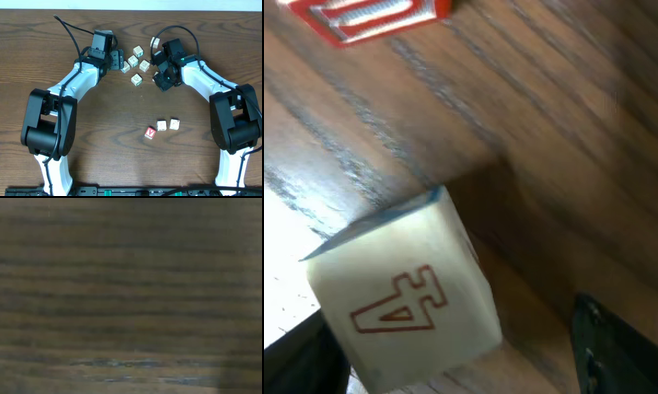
Operator: i need the depth for the surface at column 57, row 310
Robot: ~0.156 metres
Operator: Where along the depth axis is the surface at column 185, row 348, counting from the camera?
Robot: ~0.158 metres
Operator: Can you tell how far the surface at column 226, row 298 is from the camera?
Robot: ~0.162 metres
Operator: The surface at column 12, row 377: less than 0.3 metres from camera? Return a boolean.
Robot: true
Operator: Need depth of the surface at column 28, row 201 from the camera.
Robot: ~0.159 metres
